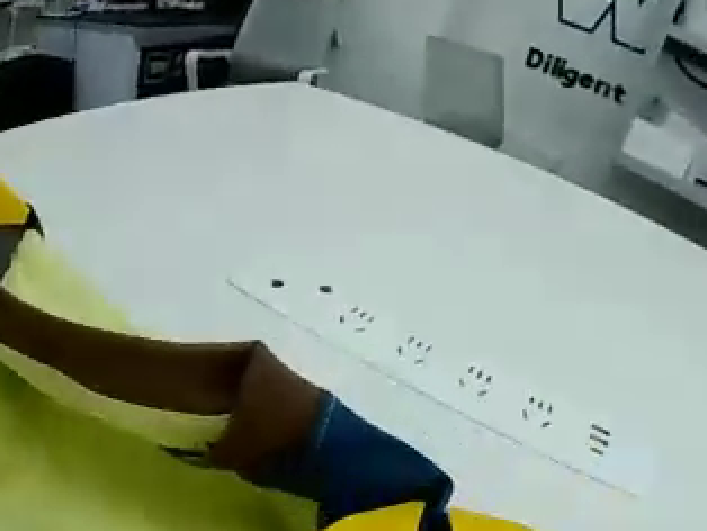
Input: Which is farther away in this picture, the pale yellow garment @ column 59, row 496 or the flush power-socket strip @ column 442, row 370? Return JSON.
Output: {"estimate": "flush power-socket strip"}
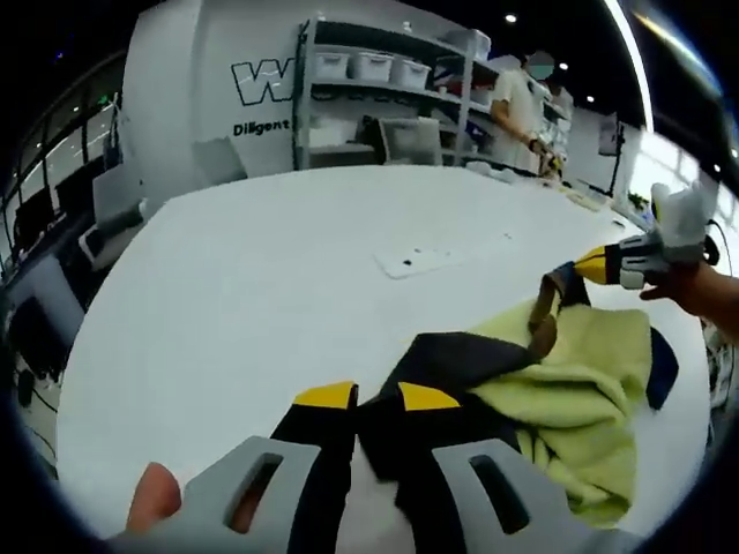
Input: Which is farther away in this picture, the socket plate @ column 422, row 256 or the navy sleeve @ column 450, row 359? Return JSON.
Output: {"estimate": "socket plate"}
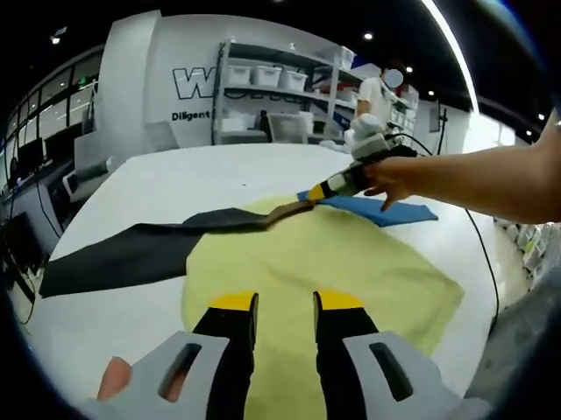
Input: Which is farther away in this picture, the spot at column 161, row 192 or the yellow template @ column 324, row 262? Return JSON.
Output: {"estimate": "spot at column 161, row 192"}
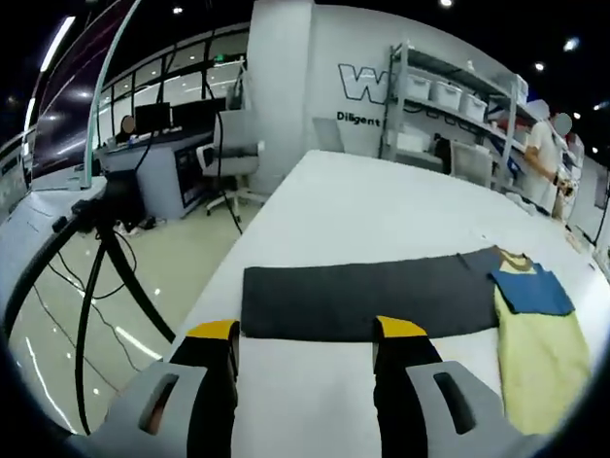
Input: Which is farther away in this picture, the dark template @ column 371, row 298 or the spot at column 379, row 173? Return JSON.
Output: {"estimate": "spot at column 379, row 173"}
